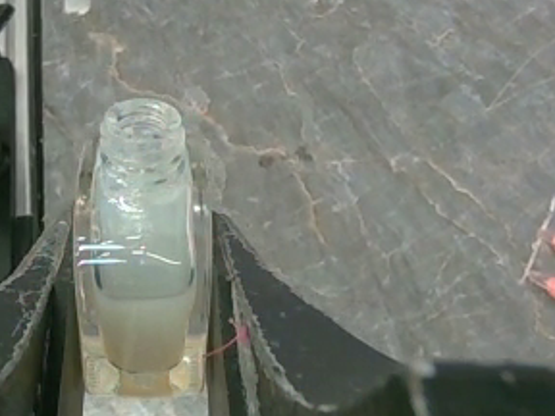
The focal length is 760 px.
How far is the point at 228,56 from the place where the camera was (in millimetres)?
575

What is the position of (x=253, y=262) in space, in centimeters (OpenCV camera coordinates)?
(-0.4, 0.9, 13.0)

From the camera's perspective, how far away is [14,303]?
104 mm

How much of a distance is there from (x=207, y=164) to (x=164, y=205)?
16.45 inches

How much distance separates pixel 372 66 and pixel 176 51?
0.150 m

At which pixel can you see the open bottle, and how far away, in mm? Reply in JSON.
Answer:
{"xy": [133, 264], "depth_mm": 110}

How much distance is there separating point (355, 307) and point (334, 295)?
14 mm

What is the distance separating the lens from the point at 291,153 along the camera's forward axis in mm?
531

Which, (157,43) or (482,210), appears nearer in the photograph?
(482,210)

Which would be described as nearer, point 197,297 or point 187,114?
point 197,297

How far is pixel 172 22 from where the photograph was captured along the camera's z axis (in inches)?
23.48

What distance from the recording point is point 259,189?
0.516 metres

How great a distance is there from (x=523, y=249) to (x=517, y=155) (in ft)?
0.229

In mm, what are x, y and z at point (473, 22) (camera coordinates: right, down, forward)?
(146, -141, 584)

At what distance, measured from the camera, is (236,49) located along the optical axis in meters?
0.580

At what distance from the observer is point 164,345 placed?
117 mm

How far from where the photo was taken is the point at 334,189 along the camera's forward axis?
1.688 feet

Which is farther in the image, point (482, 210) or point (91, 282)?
point (482, 210)
